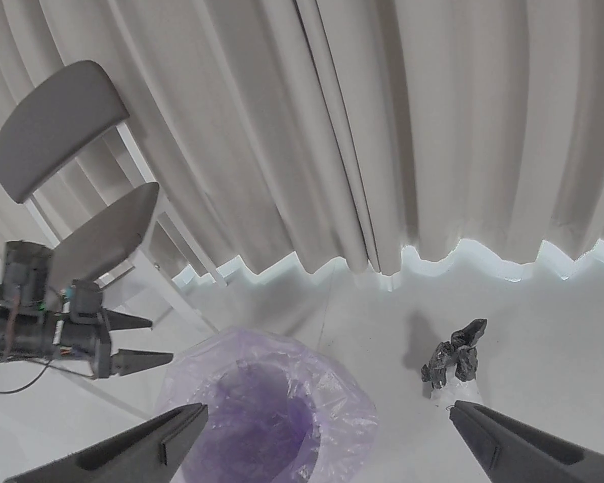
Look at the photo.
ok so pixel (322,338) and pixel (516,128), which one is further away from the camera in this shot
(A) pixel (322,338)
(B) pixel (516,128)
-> A
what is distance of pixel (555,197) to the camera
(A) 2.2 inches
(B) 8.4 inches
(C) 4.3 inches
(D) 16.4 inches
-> D
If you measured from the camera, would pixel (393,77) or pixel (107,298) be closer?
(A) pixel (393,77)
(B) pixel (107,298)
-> B
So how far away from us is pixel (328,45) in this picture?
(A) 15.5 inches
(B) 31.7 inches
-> A
